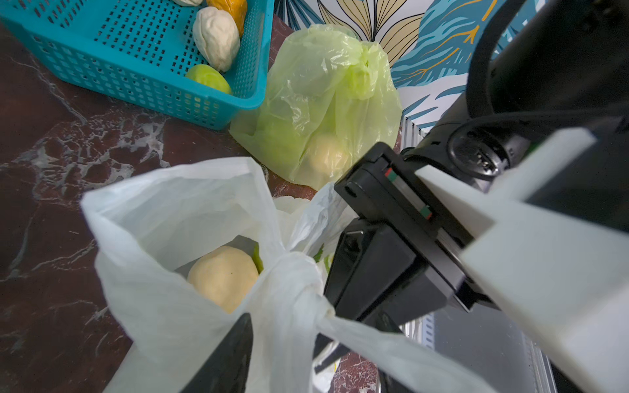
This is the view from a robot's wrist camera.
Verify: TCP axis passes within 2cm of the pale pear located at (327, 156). no
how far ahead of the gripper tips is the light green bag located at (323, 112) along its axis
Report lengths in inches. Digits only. 10.7
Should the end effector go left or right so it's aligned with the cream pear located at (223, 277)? left
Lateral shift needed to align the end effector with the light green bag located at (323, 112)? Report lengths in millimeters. right: 15
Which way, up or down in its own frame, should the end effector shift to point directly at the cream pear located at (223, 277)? down
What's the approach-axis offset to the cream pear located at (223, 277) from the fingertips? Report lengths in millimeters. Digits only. 104
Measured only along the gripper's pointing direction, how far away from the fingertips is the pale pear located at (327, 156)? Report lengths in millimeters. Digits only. 287
